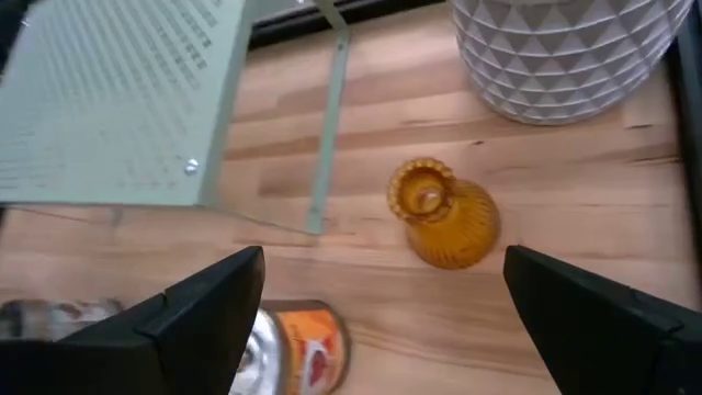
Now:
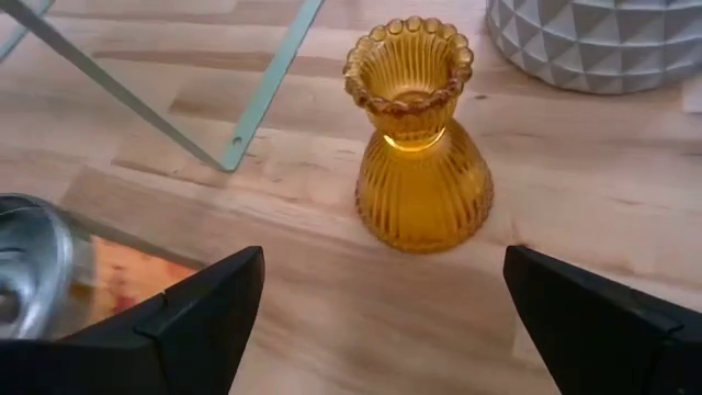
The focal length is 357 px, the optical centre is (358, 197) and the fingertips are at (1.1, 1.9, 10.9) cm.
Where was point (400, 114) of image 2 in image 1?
[424, 215]
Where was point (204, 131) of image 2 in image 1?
[288, 207]
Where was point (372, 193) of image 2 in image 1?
[419, 241]
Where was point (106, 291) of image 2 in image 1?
[295, 341]
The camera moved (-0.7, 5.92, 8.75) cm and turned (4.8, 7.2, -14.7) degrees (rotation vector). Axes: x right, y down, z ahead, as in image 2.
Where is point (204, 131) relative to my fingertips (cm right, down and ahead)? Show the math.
Match in image 1: (288, 207)
Lens distortion: small
Corrected for the turn = (288, 207) rotated by (-4.8, -7.2, 14.7) degrees = (236, 213)
Shift in y = 213 - 131 = 82 px
Pixels from centre = 213 - 197 = 16 px
Depth = (focal length · move down - pixels from centre · move ahead) / shift = (357 · 5.92 - 16 · 8.75) / 82 = (2113.44 - 140) / 82 = 1973.44 / 82 = 24.1 cm
Right of the camera = (x - centre x) · depth / focal length = (204 - 358) · 24.1 / 357 = -10.4 cm
Down from the camera = (y - centre y) · depth / focal length = (131 - 197) · 24.1 / 357 = -4.5 cm
From the fingertips = (right, down, depth) - fingertips = (-10.4, -4.5, 24.1) - (1.1, 1.9, 10.9) = (-11.5, -6.4, 13.2) cm
Between the fingers? no
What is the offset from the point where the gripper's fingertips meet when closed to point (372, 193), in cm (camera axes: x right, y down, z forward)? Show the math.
Match in image 1: (419, 241)
Lens distortion: small
Corrected for the turn = (419, 241) rotated by (-4.8, -7.2, 14.7) degrees = (358, 279)
Shift in y = 279 - 193 = 86 px
Pixels from centre = 279 - 197 = 82 px
Depth = (focal length · move down - pixels from centre · move ahead) / shift = (357 · 5.92 - 82 · 8.75) / 86 = (2113.44 - 717.5) / 86 = 1395.94 / 86 = 16.2 cm
Right of the camera = (x - centre x) · depth / focal length = (372 - 358) · 16.2 / 357 = 0.6 cm
Down from the camera = (y - centre y) · depth / focal length = (193 - 197) · 16.2 / 357 = -0.2 cm
From the fingertips = (right, down, depth) - fingertips = (0.6, -0.2, 16.2) - (1.1, 1.9, 10.9) = (-0.5, -2.1, 5.3) cm
Between the fingers? no
